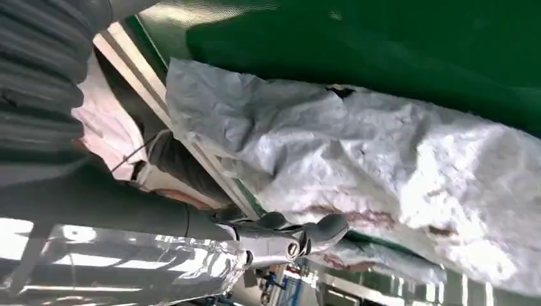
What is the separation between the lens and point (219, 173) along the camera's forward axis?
0.401 m
